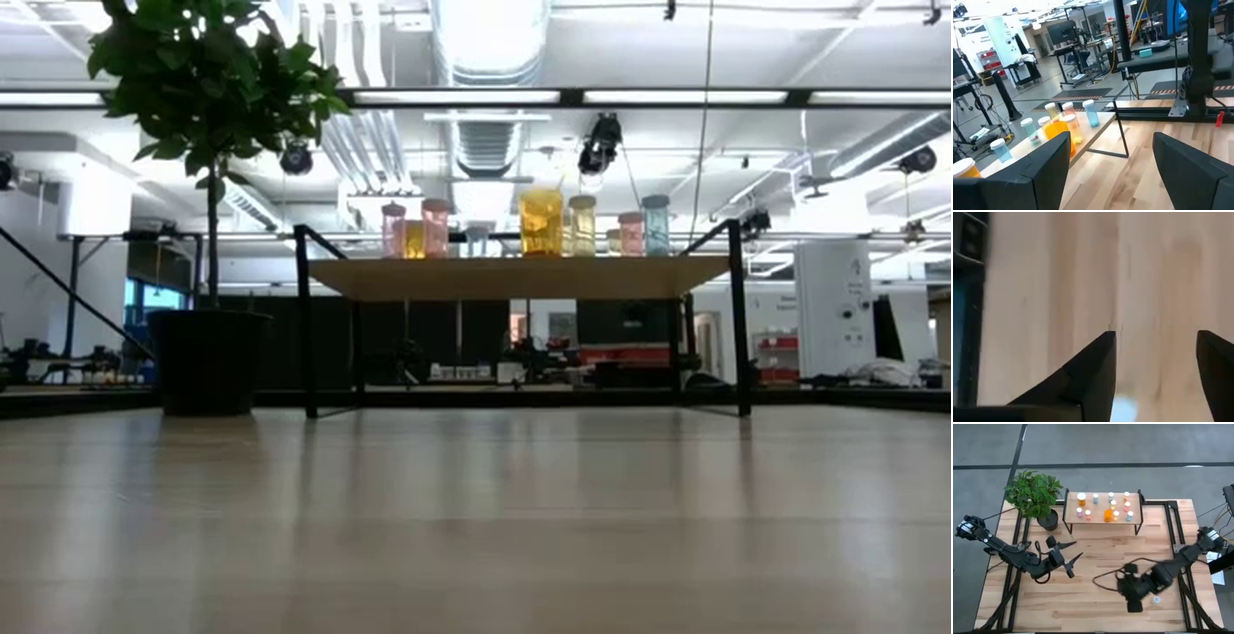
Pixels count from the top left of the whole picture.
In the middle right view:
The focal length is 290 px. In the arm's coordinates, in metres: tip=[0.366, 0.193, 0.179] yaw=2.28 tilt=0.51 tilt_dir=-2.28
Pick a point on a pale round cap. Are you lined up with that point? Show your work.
Pale round cap: pixel (1123, 413)
Where the gripper would land: (1162, 341)
Gap right in the image ≈ -0.039 m
Gap up in the image ≈ -0.072 m
Image right, in the arm's axes = (cos(yaw), sin(yaw)) = (cos(2.28), sin(2.28)) = (-0.651, 0.759)
Image up, in the arm's axes = (-sin(yaw), cos(yaw)) = (-0.759, -0.651)
Move = gap right * image right + gap up * image up = -0.039 * (-0.651, 0.759) + (-0.072) * (-0.759, -0.651) = (0.080, 0.017) m
Goal = tip + move = (0.366, 0.193) + (0.080, 0.017) = (0.446, 0.210) m
Distance to move = sqrt(0.080^2 + 0.017^2) = 0.082 m
Lined up (within 0.02 m)? 0.082 >= 0.02, so no
